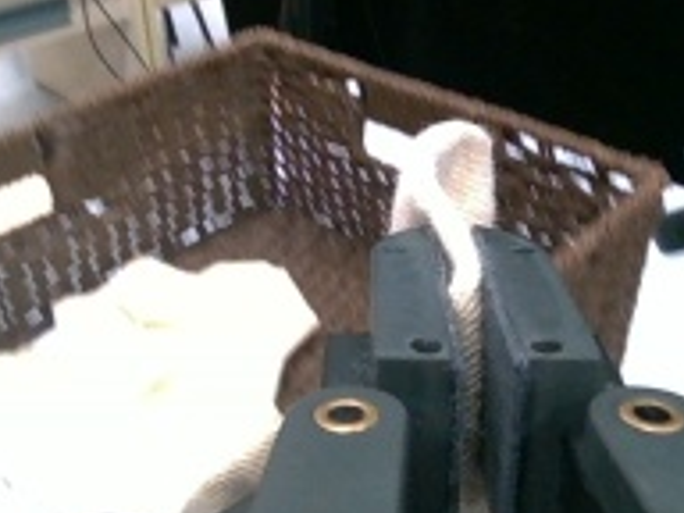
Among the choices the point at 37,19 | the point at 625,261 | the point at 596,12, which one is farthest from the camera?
the point at 37,19

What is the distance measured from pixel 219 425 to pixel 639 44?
1214mm

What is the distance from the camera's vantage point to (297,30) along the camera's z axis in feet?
5.414

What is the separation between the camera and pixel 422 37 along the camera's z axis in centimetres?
170.0

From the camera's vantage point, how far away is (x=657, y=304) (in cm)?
44.1

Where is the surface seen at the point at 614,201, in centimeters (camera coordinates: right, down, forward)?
(12.1, -2.4, 33.7)

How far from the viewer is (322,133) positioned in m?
0.458

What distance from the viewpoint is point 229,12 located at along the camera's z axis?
1.732 metres

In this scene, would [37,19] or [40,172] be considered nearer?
[40,172]

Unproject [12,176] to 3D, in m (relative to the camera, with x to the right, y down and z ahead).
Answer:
(-0.161, -0.039, 0.384)

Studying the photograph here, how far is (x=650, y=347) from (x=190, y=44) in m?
1.742

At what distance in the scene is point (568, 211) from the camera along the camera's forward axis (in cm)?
35.8

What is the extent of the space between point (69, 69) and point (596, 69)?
4.239 feet

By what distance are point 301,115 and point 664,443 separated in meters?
0.414

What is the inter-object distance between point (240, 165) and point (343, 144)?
7.6 cm

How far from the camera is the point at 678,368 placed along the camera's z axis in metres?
0.398

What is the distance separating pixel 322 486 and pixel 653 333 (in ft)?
1.320

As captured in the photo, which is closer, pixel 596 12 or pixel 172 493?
pixel 172 493

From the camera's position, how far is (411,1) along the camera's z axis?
1.681 metres

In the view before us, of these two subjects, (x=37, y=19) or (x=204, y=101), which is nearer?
(x=204, y=101)

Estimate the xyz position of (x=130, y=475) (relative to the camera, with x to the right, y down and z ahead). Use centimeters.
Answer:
(-8.8, 9.1, 32.5)

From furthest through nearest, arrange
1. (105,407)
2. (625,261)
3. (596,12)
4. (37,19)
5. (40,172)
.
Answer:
(37,19) → (596,12) → (40,172) → (105,407) → (625,261)

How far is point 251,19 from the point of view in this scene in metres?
1.728
